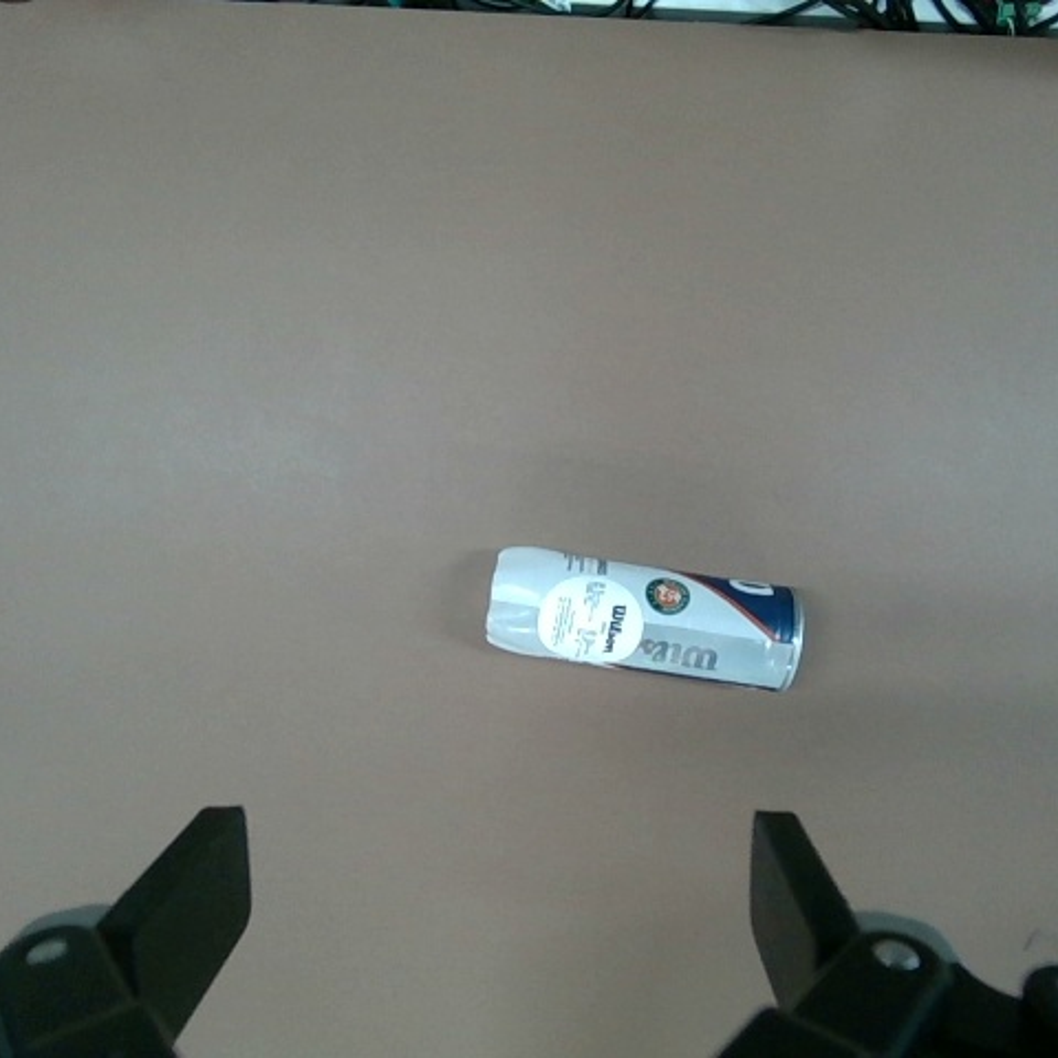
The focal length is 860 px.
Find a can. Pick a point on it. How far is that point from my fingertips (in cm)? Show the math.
Where the fingertips would meet: pixel (500, 861), depth ~ 16.4 cm
Can: pixel (558, 605), depth ~ 57.6 cm
Forward = object depth - fingertip depth = 57.6 - 16.4 = 41.2 cm
Right of the fingertips ~ 1.4 cm
Down from the fingertips ~ -1.8 cm
Distance = sqrt(forward**2 + right**2 + down**2) = sqrt(41.2**2 + 1.4**2 + (-1.8)**2) = 41.3 cm
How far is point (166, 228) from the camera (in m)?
0.632
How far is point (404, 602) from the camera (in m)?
0.645
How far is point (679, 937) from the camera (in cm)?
65.5
